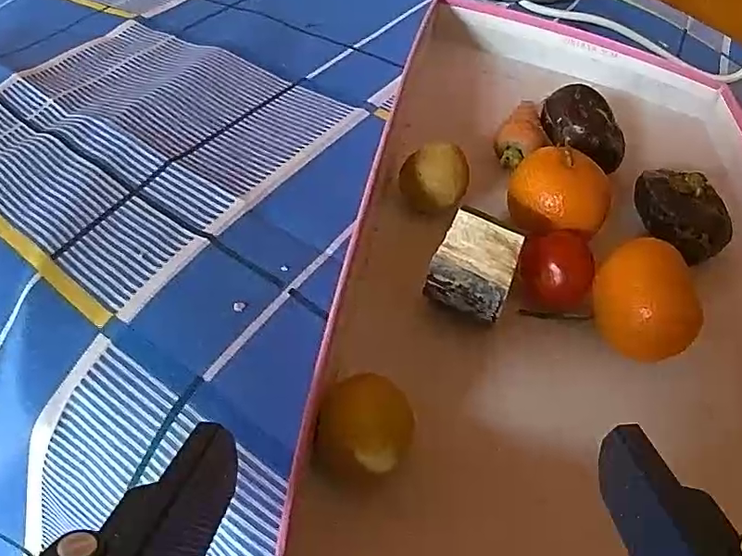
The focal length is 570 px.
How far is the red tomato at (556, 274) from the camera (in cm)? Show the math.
True size ≈ 2.7 cm
Edge pixels: (556, 231), (556, 311)
Size in the image = 311 − 231 = 80 px
Distance = focal length × true size / size in the image = 570 × 2.7 / 80 = 19.2 cm
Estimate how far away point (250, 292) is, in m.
0.176
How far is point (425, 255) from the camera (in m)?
0.198
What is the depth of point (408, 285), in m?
0.189
